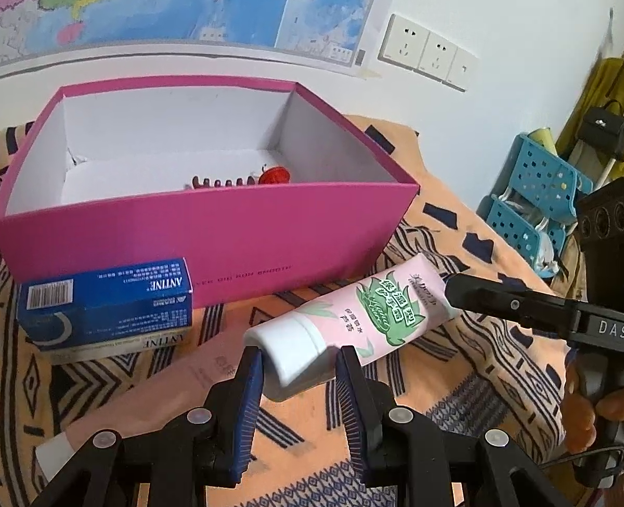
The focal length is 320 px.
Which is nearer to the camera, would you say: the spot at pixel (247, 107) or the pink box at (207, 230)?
the pink box at (207, 230)
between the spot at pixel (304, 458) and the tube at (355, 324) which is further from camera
the spot at pixel (304, 458)
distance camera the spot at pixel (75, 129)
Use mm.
272 millimetres
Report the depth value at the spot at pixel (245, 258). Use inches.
8.3 inches
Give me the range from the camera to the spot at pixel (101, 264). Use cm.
15.4 centimetres
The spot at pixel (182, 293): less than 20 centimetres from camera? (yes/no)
yes
